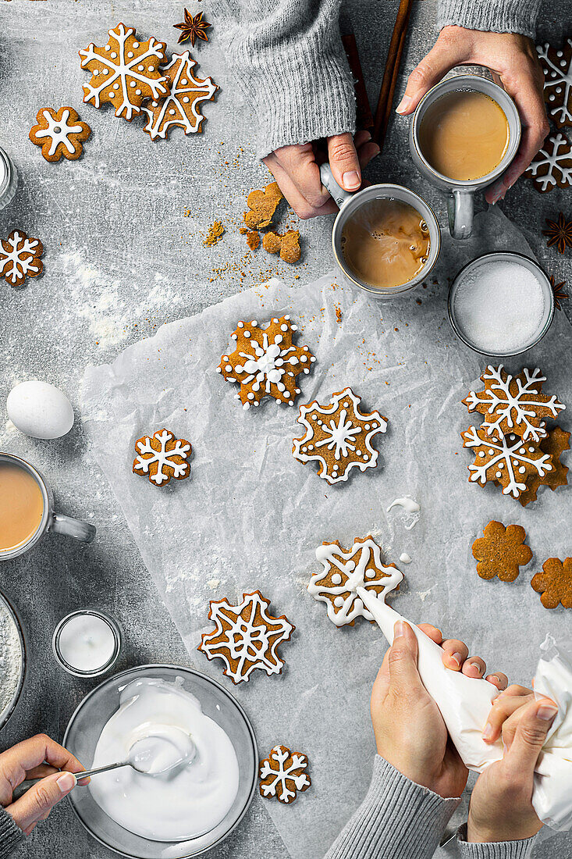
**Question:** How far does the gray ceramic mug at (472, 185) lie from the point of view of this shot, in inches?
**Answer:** 27.6 in

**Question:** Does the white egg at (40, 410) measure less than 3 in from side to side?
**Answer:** Yes

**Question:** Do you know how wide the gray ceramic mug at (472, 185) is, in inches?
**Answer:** 3.2 in

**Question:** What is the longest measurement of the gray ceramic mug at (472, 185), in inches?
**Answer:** 4.9 in

